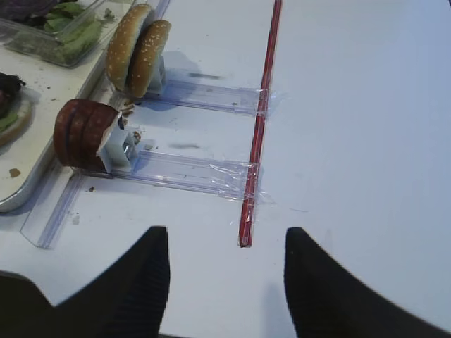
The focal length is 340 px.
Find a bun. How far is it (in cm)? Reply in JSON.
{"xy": [24, 107], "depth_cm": 36.5}
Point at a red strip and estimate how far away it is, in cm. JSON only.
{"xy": [261, 120], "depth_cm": 38.4}
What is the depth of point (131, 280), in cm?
8.3
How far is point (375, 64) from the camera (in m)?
0.445
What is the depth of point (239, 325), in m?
0.262
